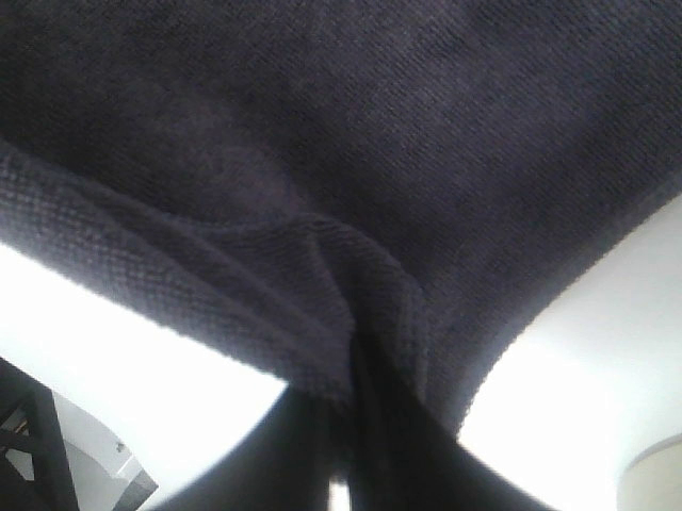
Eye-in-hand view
1. From where the camera stands, is the spot at pixel (x=106, y=327) or the spot at pixel (x=629, y=385) closer?
the spot at pixel (x=629, y=385)
2. From where the camera stands, is the spot at pixel (x=346, y=358) or the spot at pixel (x=533, y=437) closer?
the spot at pixel (x=346, y=358)
3. From where the camera stands, is the spot at pixel (x=651, y=341) or the spot at pixel (x=582, y=104) closer?
the spot at pixel (x=582, y=104)
4. The spot at pixel (x=210, y=414) — depth?
about 245 mm
